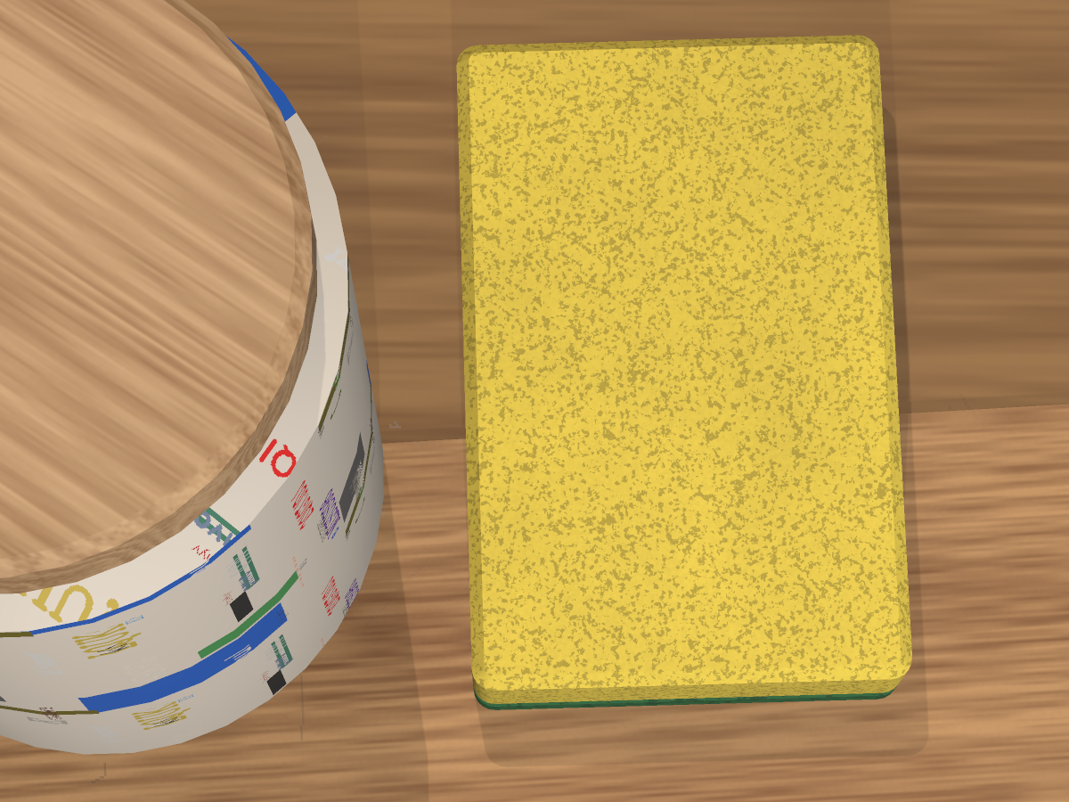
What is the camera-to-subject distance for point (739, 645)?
535 millimetres

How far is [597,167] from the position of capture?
55.2 cm

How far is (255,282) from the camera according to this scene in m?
0.423

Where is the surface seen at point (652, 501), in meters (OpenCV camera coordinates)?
(0.019, 0.016, 0.540)

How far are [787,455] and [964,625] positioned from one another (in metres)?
0.045

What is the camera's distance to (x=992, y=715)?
55.7 centimetres

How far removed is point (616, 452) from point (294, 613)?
63mm

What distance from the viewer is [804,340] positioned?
546mm

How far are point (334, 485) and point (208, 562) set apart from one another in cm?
4.3

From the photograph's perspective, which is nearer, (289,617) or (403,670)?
(289,617)

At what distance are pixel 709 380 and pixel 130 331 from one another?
0.476 ft

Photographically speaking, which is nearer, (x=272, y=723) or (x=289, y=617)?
(x=289, y=617)

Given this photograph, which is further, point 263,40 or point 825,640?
point 263,40

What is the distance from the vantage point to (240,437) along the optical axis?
0.420 metres

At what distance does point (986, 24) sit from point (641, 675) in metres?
0.133

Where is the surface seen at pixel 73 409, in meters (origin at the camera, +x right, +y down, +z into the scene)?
(-0.056, 0.001, 0.420)

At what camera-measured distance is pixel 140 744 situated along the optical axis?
0.542 metres

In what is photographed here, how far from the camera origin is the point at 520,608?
536mm

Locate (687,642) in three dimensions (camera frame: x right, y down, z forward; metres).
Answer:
(0.024, 0.038, 0.535)

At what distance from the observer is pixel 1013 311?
57.4cm
